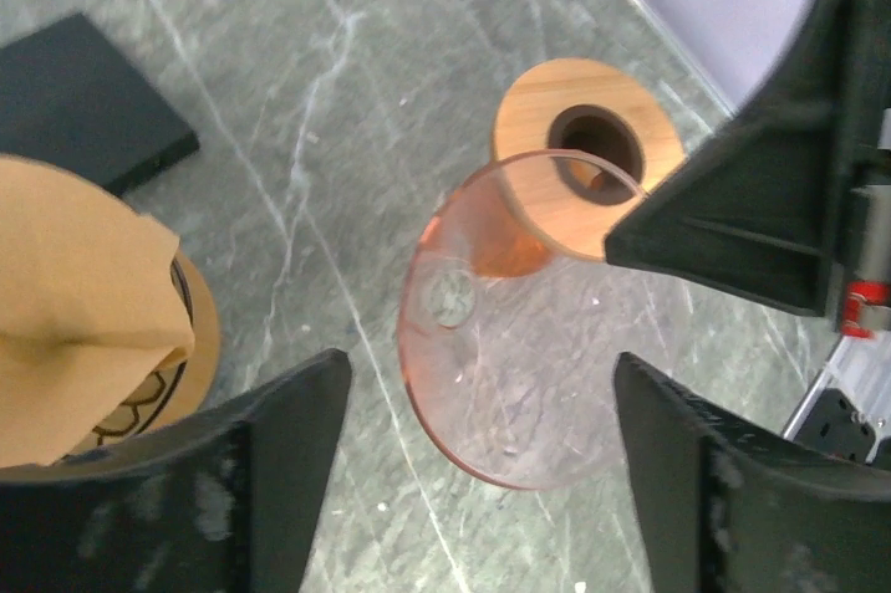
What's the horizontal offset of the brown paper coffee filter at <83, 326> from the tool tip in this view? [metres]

From here, 0.165 metres left.

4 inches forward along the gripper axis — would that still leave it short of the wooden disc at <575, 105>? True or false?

true

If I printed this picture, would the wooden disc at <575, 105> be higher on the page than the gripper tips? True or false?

True.

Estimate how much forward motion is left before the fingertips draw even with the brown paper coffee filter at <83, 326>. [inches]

1.8 inches more.

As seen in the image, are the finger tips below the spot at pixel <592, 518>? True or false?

False.

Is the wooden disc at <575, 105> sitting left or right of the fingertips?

From what I can see, right.

